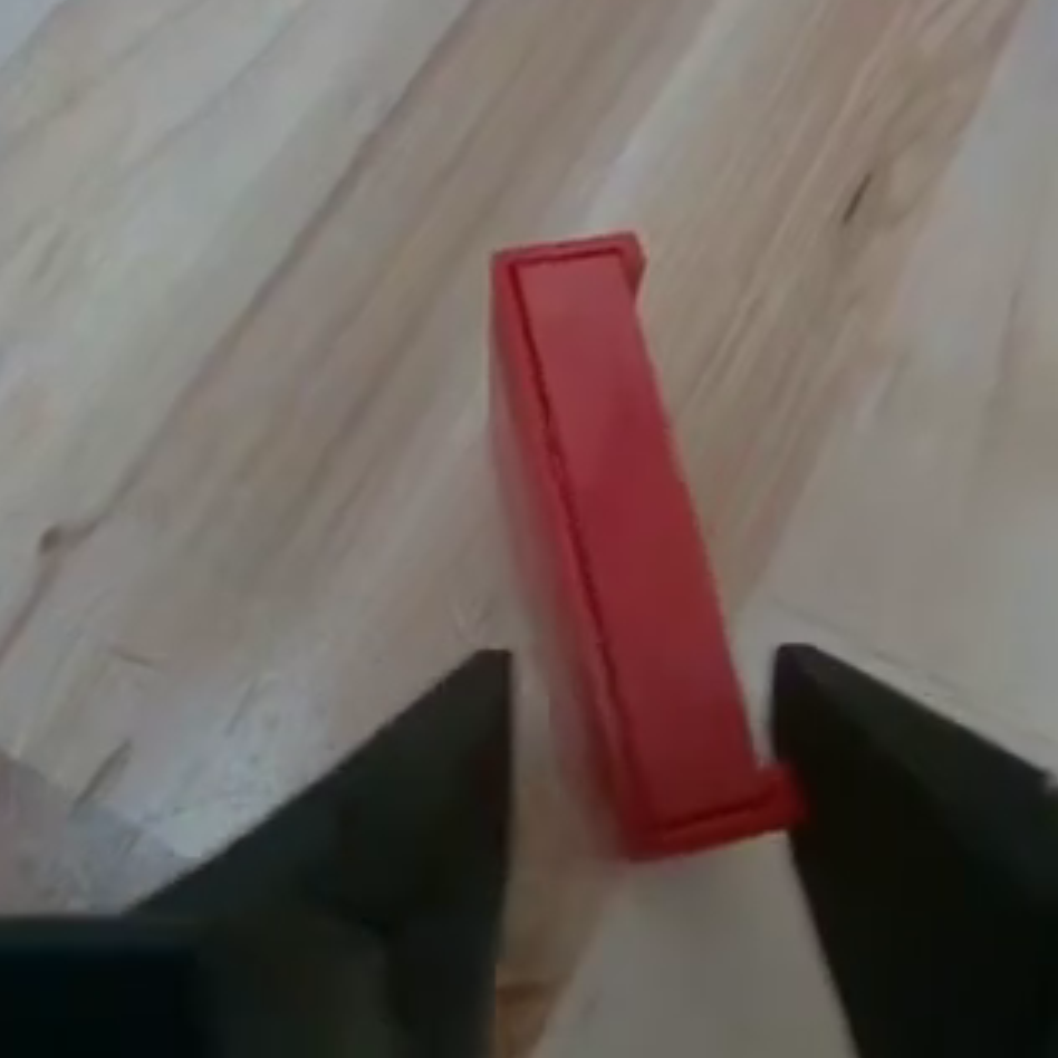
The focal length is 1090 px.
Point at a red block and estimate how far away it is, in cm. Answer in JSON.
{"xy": [694, 795], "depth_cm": 9.3}
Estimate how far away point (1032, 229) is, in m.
0.166
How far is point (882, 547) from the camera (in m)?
0.144
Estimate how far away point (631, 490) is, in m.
0.103
